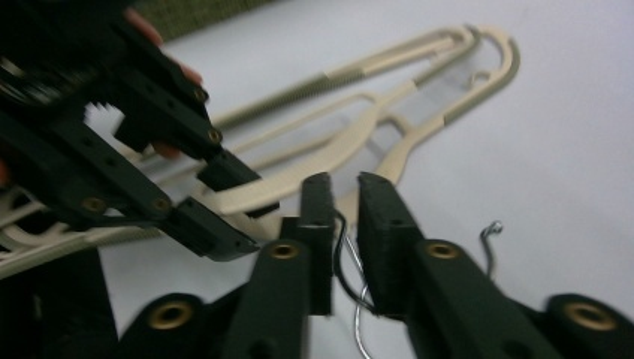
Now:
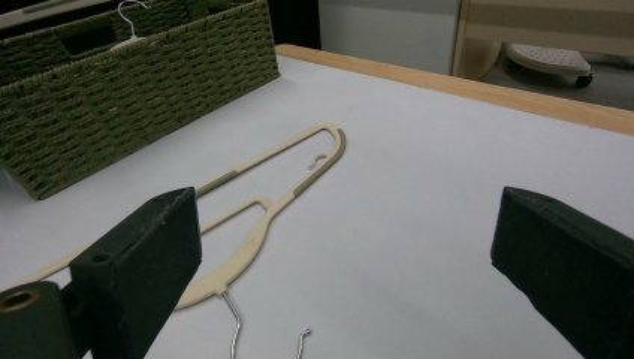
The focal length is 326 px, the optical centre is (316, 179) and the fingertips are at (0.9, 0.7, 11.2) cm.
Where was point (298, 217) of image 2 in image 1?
[448, 154]
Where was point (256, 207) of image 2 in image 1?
[388, 127]
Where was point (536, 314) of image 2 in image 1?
out of view
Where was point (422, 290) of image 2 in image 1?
out of view
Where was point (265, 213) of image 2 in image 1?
[402, 138]
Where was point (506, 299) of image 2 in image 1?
out of view
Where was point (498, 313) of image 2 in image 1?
out of view
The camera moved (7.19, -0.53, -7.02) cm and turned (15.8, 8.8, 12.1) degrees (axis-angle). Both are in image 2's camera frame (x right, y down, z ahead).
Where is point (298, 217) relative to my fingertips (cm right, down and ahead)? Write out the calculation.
Same point in image 1: (448, 154)
Lens distortion: small
Without the rotation = (448, 154) rotated by (-15.8, -8.8, -12.1) degrees = (395, 222)
Parallax in x = 395 - 298 = 97 px
Pixels from centre = 395 - 316 = 79 px
Depth = (focal length · move right - pixels from centre · move ahead) / parallax = (326 · 7.19 - 79 · (-7.02)) / 97 = (2343.94 - (-554.58)) / 97 = 2898.52 / 97 = 29.9 cm
Right of the camera = (x - centre x) · depth / focal length = (298 - 316) · 29.9 / 326 = -1.7 cm
Down from the camera = (y - centre y) · depth / focal length = (217 - 179) · 29.9 / 326 = 3.5 cm
Offset = (right, down, depth) - fingertips = (-1.7, 3.5, 29.9) - (0.9, 0.7, 11.2) = (-2.6, 2.8, 18.7) cm
Would the fingertips close on that exact spot? no
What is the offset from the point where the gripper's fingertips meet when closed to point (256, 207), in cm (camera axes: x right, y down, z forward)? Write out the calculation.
Same point in image 1: (388, 127)
Lens distortion: small
Without the rotation = (388, 127) rotated by (-15.8, -8.8, -12.1) degrees = (334, 209)
Parallax in x = 334 - 256 = 78 px
Pixels from centre = 334 - 316 = 18 px
Depth = (focal length · move right - pixels from centre · move ahead) / parallax = (326 · 7.19 - 18 · (-7.02)) / 78 = (2343.94 - (-126.36)) / 78 = 2470.3 / 78 = 31.7 cm
Right of the camera = (x - centre x) · depth / focal length = (256 - 316) · 31.7 / 326 = -5.8 cm
Down from the camera = (y - centre y) · depth / focal length = (207 - 179) · 31.7 / 326 = 2.7 cm
Offset = (right, down, depth) - fingertips = (-5.8, 2.7, 31.7) - (0.9, 0.7, 11.2) = (-6.7, 2.0, 20.5) cm
Would the fingertips close on that exact spot? no
